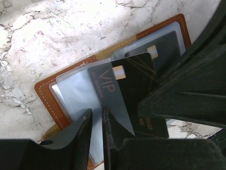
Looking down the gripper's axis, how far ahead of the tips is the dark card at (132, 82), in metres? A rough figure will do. 0.01 metres.
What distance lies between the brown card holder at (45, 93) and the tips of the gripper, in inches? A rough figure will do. 2 inches.
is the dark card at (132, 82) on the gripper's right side Yes.
